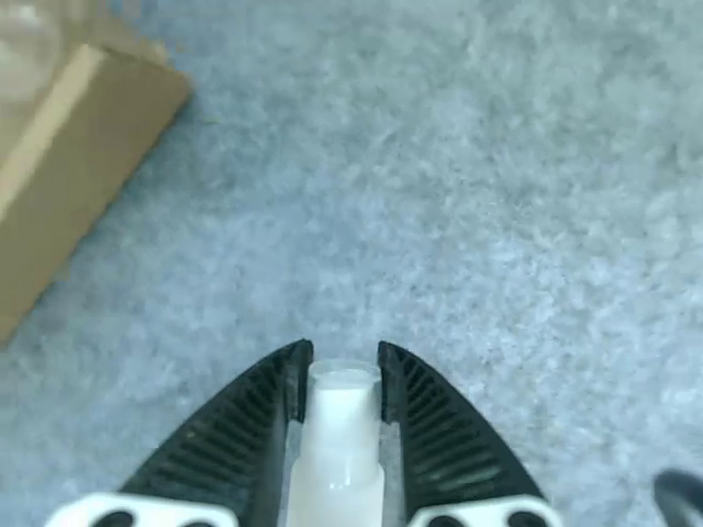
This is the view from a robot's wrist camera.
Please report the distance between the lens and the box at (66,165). 4.3in.
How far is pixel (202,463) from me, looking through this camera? 3.3in.
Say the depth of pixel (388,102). 4.9in.
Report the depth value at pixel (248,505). 3.0in.
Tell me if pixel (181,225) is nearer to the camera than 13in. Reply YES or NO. YES.
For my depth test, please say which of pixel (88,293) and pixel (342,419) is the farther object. Pixel (88,293).
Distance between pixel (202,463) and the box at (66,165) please 2.8in.
